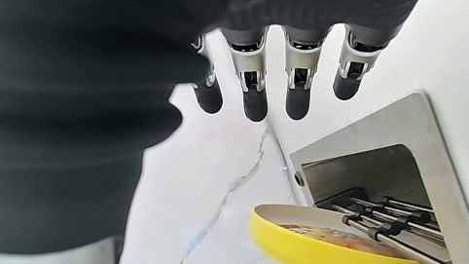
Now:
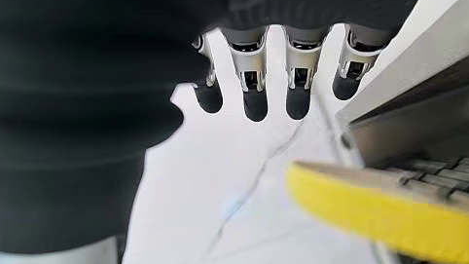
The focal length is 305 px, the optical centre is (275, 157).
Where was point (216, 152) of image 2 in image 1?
[178, 187]
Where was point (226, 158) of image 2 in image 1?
[188, 192]
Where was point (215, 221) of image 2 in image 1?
[176, 255]
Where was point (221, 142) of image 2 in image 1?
[183, 177]
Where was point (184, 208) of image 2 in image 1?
[144, 243]
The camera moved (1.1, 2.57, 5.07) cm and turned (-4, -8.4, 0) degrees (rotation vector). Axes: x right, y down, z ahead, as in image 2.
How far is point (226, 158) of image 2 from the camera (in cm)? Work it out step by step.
Match in image 1: (188, 192)
Lens distortion: small
With the camera's turn undone = (188, 192) rotated by (4, 8.4, 0) degrees = (235, 170)
Shift in y = 170 − 158 = 12 px
Pixels from centre = 170 − 157 = 13 px
Depth = (focal length × move down − pixels from centre × move ahead) ÷ shift = (305 × 2.57 − 13 × 5.07) ÷ 12 = (783.85 − 65.91) ÷ 12 = 717.94 ÷ 12 = 59.8 cm
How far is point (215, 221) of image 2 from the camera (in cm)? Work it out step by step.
Match in image 1: (176, 255)
Lens distortion: small
With the camera's turn undone = (176, 255) rotated by (4, 8.4, 0) degrees = (225, 229)
Shift in x = 225 − 215 = 10 px
Pixels from centre = 225 − 275 = -50 px
Depth = (focal length × move right − pixels from centre × move ahead) ÷ shift = (305 × 1.1 − (-50) × 5.07) ÷ 10 = (335.5 − (-253.5)) ÷ 10 = 589 ÷ 10 = 58.9 cm
